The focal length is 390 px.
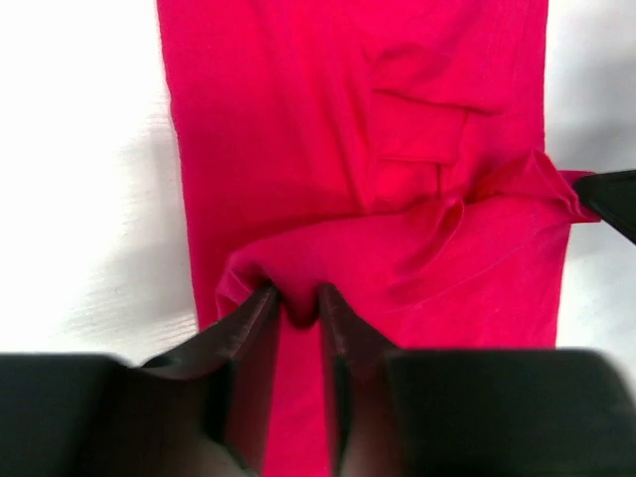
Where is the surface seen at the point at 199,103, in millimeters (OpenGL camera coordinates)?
(-48, 59, -163)

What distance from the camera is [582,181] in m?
0.205

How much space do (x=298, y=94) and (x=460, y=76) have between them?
9.8 centimetres

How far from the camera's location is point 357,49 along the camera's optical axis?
0.603 ft

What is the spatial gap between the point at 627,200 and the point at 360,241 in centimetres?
13.9

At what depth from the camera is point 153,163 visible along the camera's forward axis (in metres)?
0.167

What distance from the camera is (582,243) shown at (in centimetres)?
29.5

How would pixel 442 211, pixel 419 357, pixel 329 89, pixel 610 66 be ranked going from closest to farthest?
1. pixel 419 357
2. pixel 329 89
3. pixel 442 211
4. pixel 610 66

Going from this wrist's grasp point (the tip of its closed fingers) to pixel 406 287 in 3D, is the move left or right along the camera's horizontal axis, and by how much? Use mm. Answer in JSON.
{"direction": "right", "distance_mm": 56}

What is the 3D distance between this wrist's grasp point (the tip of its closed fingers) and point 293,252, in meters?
0.021

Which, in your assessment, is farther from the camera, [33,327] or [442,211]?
[442,211]

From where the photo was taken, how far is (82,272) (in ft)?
0.535

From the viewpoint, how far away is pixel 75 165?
0.510 feet

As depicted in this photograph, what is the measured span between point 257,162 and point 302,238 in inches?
1.58

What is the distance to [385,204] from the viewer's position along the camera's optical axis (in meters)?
0.209

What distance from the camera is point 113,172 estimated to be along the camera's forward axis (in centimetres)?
16.2

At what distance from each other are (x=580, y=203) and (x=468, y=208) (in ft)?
0.193

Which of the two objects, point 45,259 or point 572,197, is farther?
point 572,197

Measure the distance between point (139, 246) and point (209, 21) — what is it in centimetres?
9.9

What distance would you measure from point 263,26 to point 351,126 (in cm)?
5.8

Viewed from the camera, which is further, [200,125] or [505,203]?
[505,203]

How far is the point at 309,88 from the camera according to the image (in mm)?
178

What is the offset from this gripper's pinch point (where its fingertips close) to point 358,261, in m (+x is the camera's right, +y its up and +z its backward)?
(0.027, 0.009, -0.036)

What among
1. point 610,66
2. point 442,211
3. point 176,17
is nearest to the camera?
point 176,17

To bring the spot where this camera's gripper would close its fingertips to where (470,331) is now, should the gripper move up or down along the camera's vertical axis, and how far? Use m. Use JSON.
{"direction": "down", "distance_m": 0.039}

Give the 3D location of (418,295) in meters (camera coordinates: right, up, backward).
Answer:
(0.057, -0.028, -0.212)

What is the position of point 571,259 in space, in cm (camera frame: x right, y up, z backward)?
(19.7, -1.1, -29.3)
